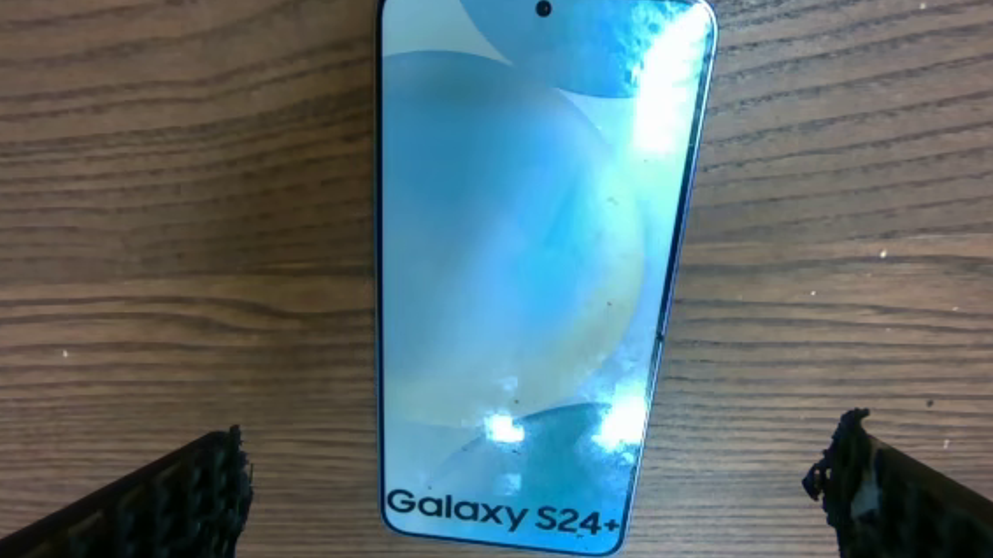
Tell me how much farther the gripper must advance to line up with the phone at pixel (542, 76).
64 millimetres
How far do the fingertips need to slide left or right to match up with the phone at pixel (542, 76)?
Right: 6 millimetres
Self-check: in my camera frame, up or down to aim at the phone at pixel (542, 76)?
Up
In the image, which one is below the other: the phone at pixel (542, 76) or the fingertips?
The fingertips
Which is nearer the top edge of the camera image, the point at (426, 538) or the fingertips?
The fingertips
